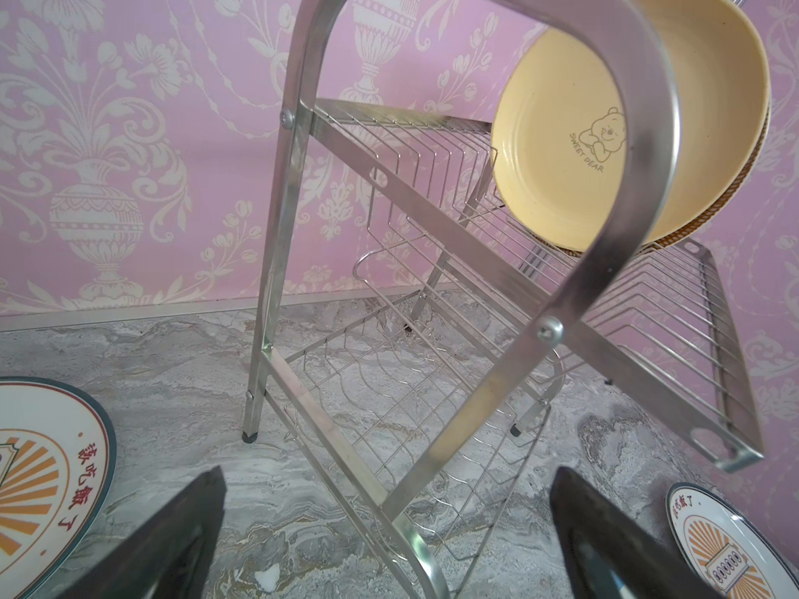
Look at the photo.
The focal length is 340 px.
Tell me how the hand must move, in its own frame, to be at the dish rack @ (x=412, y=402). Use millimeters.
37 mm to the right, 268 mm down, 312 mm forward
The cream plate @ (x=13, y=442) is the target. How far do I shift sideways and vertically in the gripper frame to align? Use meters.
0.334 m to the left, 0.157 m down
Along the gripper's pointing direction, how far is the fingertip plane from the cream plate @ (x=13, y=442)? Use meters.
0.149 m
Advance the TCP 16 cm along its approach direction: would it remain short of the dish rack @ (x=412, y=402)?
yes
